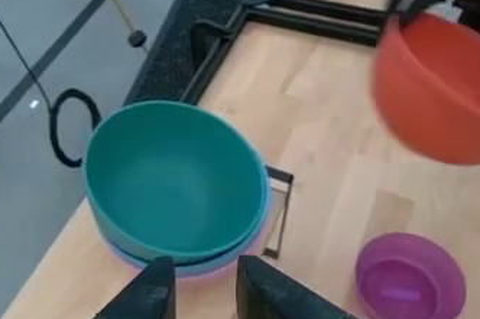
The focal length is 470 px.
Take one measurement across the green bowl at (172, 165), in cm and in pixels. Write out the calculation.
Physical span ≈ 14.1 cm
Opposite edges: (86, 174), (262, 190)
Apparent span = √((262 − 86)² + (190 − 174)²) = 177 px
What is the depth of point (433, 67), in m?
0.414
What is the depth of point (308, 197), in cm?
64.7
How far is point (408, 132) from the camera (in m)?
0.356
